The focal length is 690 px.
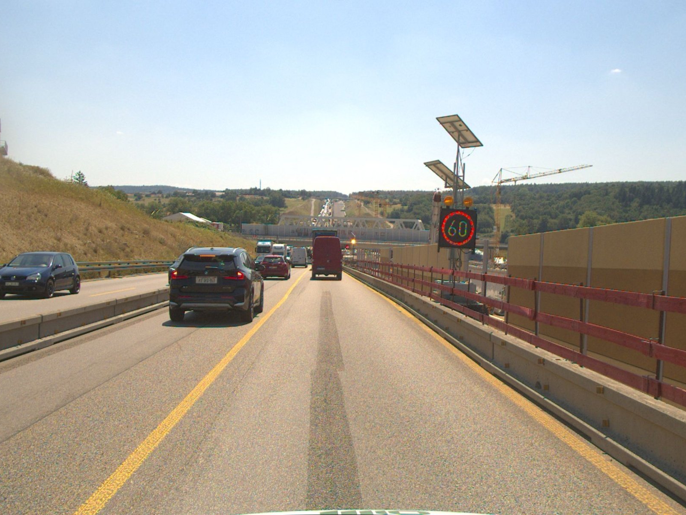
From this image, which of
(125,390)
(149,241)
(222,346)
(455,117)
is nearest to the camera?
(125,390)

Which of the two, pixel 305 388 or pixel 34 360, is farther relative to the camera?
pixel 34 360

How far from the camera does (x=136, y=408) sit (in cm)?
669

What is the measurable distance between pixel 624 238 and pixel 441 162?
821cm

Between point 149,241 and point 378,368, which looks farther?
point 149,241

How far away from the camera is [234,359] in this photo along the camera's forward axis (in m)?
9.93

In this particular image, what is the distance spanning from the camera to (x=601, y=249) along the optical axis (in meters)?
21.4

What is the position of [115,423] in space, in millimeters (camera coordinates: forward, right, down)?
(6190, -2041, 1417)

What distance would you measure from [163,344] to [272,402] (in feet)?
15.8

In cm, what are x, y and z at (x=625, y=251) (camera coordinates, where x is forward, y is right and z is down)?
(1970, 801, -16)

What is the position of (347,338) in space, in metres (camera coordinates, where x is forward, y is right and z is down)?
(12.70, 0.08, 1.41)

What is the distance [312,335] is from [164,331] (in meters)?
2.97

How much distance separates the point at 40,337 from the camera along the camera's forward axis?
36.0 feet

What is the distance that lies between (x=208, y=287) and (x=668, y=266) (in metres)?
11.3

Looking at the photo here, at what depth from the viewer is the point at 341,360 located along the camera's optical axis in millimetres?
9988

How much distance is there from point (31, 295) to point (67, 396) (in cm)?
1808

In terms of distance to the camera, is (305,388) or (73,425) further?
(305,388)

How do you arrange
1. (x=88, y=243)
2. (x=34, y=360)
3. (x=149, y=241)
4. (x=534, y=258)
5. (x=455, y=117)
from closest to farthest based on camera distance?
1. (x=34, y=360)
2. (x=455, y=117)
3. (x=534, y=258)
4. (x=88, y=243)
5. (x=149, y=241)

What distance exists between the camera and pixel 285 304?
20.9 meters

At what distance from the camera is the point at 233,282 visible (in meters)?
14.5

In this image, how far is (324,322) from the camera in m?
15.6

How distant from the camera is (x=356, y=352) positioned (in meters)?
10.9

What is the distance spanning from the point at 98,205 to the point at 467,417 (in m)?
75.4
